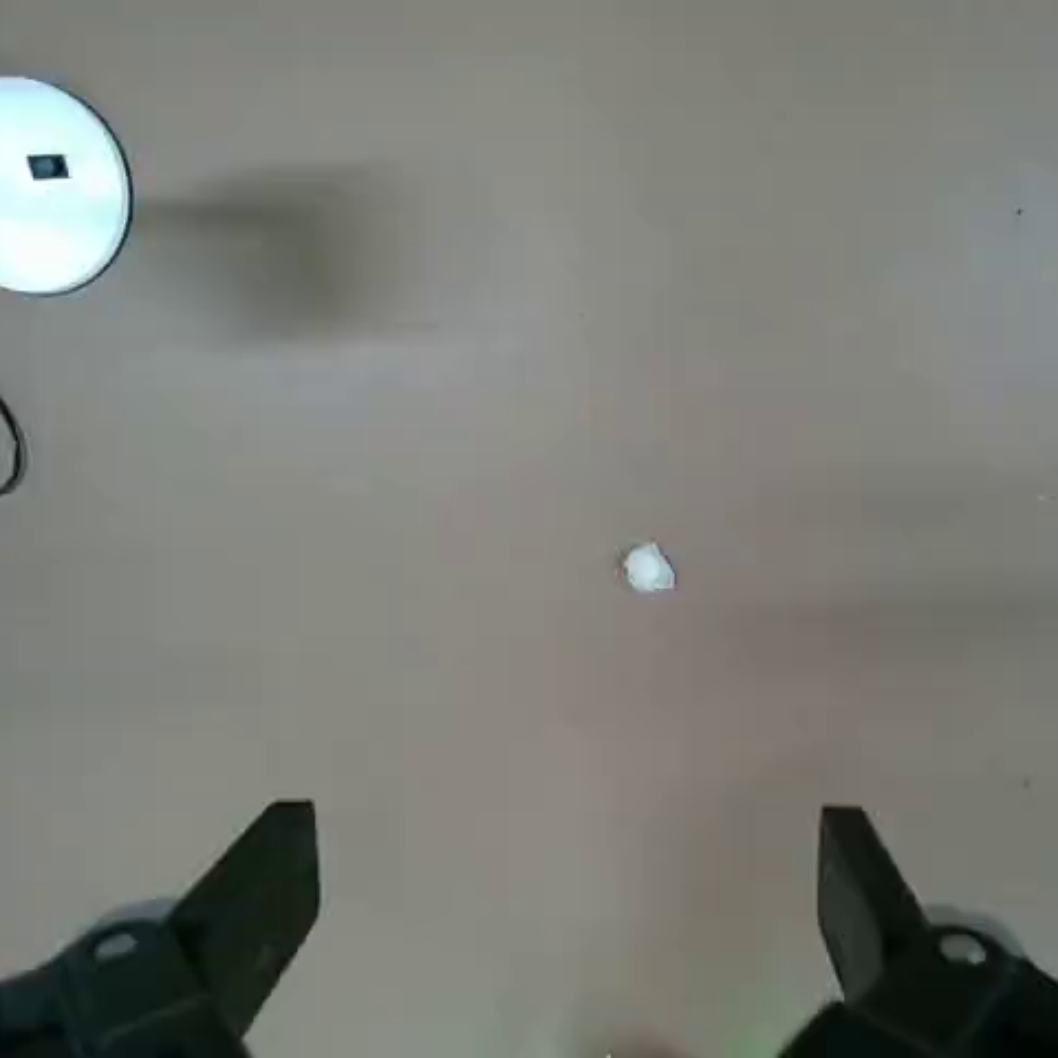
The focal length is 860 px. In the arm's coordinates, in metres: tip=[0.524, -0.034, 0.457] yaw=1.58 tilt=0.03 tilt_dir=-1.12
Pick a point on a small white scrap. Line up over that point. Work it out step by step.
Small white scrap: pixel (651, 574)
Where the gripper would land: (635, 523)
Offset right in the image ≈ 0.012 m
Offset up in the image ≈ -0.035 m
Image right, in the arm's axes = (cos(yaw), sin(yaw)) = (cos(1.58), sin(1.58)) = (-0.009, 1.000)
Image up, in the arm's axes = (-sin(yaw), cos(yaw)) = (-1.000, -0.009)
Move = offset right × image right + offset up × image up = 0.012 × (-0.009, 1.000) + (-0.035) × (-1.000, -0.009) = (0.035, 0.012) m
Target = tip + move = (0.524, -0.034) + (0.035, 0.012) = (0.559, -0.022) m
Length of the move = √(0.035² + 0.012²) = 0.037 m
Lined up before the move (within 0.02 m)? 0.037 ≥ 0.02, so no
